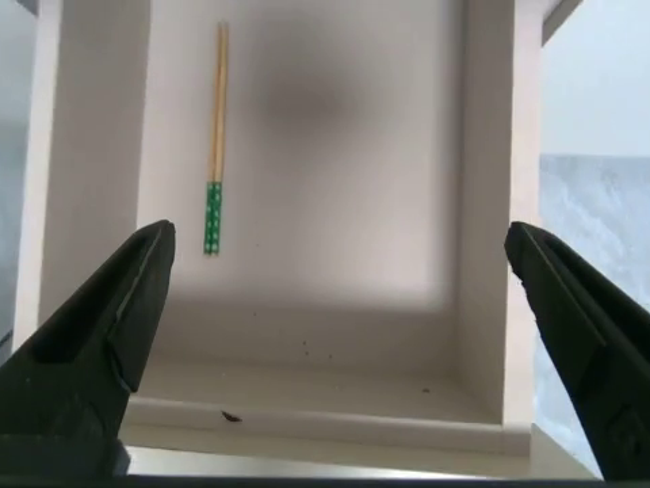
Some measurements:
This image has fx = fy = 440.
Along the camera's viewing axis, the chopsticks at (x=214, y=149) is 461 millimeters out.
Along the camera's viewing axis, the spot at (x=243, y=246) is 458 millimeters out.
Along the camera's viewing axis, the spot at (x=205, y=382) is 359 millimeters out.
Along the camera's viewing axis, the spot at (x=374, y=44) is 451 millimeters out.
Along the camera's viewing axis, the spot at (x=283, y=246) is 456 millimeters out.
Along the camera's viewing axis, the spot at (x=508, y=193) is 323 millimeters out.
The camera is separated from the spot at (x=371, y=400) by 332 millimeters.
